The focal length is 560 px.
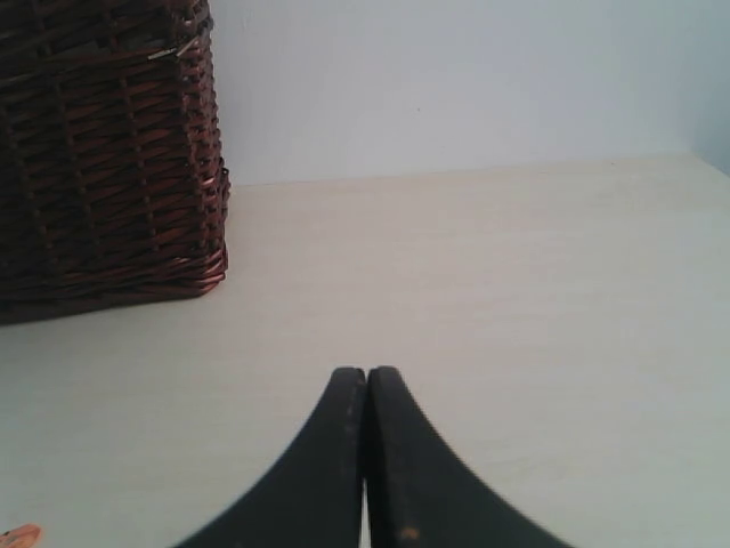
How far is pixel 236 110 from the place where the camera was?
0.627 meters

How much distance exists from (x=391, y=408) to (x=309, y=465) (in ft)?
0.071

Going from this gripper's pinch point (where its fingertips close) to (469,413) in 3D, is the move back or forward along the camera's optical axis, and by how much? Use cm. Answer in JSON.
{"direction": "forward", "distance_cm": 23.6}

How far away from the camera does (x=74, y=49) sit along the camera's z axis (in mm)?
370

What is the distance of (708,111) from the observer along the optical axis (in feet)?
2.142

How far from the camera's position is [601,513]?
29.6cm

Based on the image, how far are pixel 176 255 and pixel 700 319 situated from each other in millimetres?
413

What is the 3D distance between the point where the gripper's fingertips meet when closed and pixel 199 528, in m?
0.231

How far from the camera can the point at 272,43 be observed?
59.0 centimetres

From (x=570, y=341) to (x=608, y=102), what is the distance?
355 millimetres

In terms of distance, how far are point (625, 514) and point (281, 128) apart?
500mm

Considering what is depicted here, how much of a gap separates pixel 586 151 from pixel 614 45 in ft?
0.401

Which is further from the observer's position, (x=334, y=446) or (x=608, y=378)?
(x=608, y=378)

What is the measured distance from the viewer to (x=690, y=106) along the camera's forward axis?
64.9 cm

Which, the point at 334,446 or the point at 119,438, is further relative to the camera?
the point at 119,438

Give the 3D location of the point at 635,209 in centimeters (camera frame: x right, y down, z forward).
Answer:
(27.5, -4.3, 57.2)

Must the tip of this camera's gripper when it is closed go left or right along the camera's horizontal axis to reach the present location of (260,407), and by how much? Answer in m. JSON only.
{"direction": "left", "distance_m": 0.067}

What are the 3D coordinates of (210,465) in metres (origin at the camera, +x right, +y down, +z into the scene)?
(-0.090, 0.126, 0.334)

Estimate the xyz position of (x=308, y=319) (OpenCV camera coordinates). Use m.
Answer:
(-0.043, 0.054, 0.447)

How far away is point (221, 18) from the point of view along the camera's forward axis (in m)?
0.574

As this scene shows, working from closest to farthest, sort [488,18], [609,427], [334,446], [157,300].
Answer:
[334,446]
[609,427]
[157,300]
[488,18]

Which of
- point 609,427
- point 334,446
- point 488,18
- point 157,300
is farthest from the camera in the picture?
point 488,18

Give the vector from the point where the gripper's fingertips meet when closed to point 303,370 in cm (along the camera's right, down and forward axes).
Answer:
(-4.1, 5.2, 27.8)

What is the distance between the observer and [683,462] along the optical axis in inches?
12.55

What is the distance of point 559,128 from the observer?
658 mm

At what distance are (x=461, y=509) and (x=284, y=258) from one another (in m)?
0.468

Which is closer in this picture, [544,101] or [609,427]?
[609,427]
